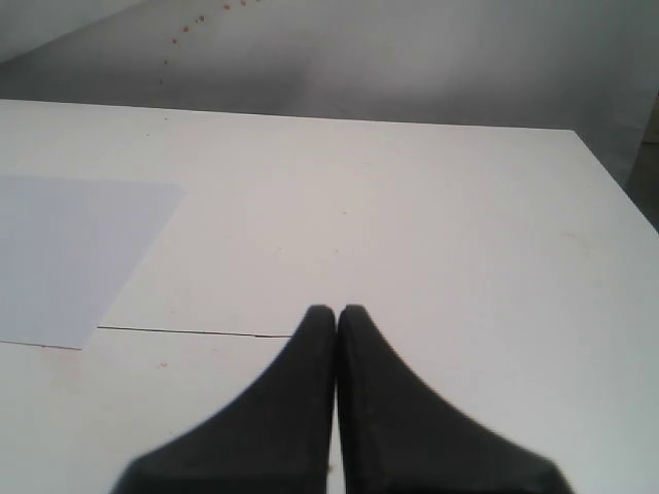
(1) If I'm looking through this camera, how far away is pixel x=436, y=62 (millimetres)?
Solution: Pixel x=436, y=62 is at a depth of 674mm.
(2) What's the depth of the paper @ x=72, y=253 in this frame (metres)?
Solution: Seen from the camera, the paper @ x=72, y=253 lies at a depth of 0.416m.
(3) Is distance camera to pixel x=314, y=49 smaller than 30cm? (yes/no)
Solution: No.
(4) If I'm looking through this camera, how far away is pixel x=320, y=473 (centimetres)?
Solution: The camera is separated from pixel x=320, y=473 by 5.4cm.
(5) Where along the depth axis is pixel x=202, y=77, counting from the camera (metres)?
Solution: Measured from the camera, pixel x=202, y=77 is 0.717m away.
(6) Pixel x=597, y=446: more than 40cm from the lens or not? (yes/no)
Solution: No.
